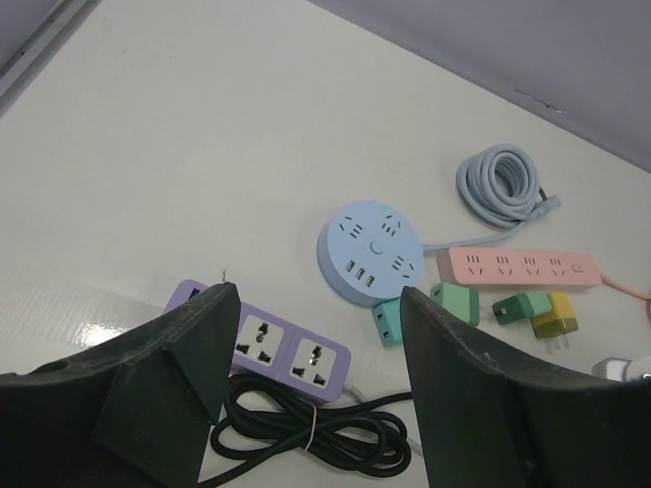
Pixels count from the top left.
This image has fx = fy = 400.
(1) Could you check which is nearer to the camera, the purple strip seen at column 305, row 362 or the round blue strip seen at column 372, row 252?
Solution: The purple strip
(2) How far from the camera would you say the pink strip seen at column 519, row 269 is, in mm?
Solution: 459 millimetres
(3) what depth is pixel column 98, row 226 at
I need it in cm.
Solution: 34.6 centimetres
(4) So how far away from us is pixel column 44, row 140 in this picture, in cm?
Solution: 36.0 centimetres
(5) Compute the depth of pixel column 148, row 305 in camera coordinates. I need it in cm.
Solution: 33.5 centimetres
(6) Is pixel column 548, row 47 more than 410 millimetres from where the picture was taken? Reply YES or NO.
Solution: YES
